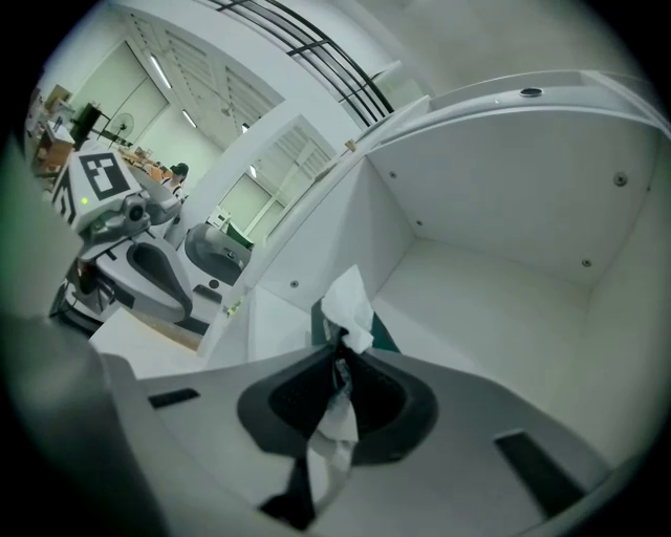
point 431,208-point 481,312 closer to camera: point 481,312
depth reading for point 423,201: 10 inches
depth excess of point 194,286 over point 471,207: 19 inches
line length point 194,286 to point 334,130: 72 inches
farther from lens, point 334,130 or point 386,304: point 334,130
